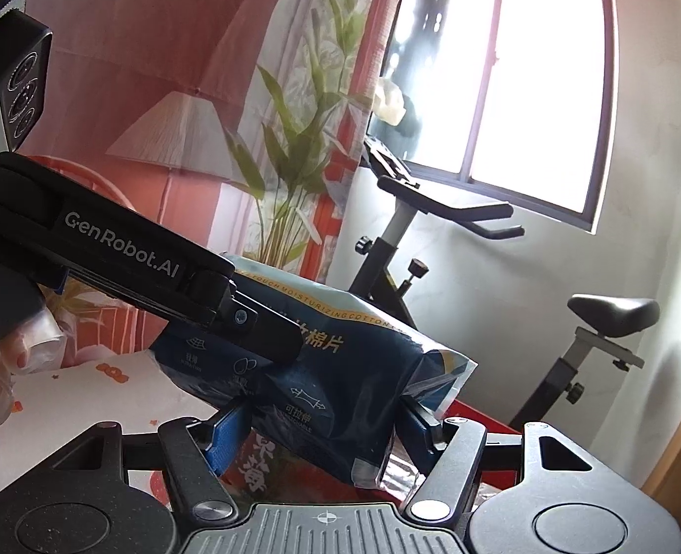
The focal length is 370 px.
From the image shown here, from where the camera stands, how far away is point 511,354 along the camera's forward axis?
1075 mm

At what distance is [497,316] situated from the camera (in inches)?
43.66

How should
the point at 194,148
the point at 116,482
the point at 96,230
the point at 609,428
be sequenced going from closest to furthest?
the point at 116,482 → the point at 96,230 → the point at 194,148 → the point at 609,428

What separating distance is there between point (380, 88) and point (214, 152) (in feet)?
3.278

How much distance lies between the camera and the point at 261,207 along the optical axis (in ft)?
2.321

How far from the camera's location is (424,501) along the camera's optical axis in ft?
0.203

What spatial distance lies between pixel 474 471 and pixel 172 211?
22.83 inches

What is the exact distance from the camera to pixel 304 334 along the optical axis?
6.30 inches

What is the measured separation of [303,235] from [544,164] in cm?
94.8

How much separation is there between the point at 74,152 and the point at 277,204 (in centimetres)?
42.7

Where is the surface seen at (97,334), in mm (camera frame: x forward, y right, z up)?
(483, -383, -83)

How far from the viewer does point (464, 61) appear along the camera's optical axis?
1307mm

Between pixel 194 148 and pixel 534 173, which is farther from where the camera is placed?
pixel 534 173

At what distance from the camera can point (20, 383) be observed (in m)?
0.352

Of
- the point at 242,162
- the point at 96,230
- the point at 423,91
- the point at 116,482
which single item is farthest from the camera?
the point at 423,91

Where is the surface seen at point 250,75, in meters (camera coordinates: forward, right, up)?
(0.569, -0.152, 0.359)

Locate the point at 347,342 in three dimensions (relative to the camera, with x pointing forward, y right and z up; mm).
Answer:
(152, 3, -27)

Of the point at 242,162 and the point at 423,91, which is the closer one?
the point at 242,162

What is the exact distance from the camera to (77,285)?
436 mm

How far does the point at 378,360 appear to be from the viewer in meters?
0.144

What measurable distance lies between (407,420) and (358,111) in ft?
2.802

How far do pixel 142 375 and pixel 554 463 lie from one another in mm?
565
